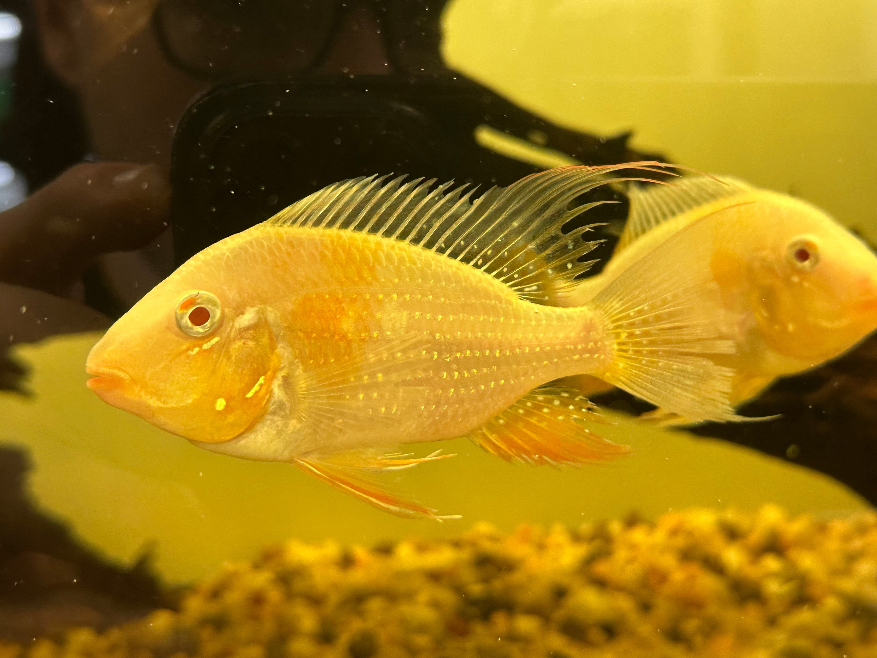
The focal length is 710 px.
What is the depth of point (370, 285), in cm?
12.7
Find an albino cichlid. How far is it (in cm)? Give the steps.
Position in the image: (411, 333)
Opposite edges: (91, 355), (718, 311)
Apparent size = sqrt((718 - 91)**2 + (355 - 311)**2) = 629 px
Real size ~ 11.5 cm
Distance from the camera = focal length * real size / apparent size = 710 * 11.5 / 629 = 13.0 cm
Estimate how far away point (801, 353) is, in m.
0.154
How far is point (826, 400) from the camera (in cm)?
16.8
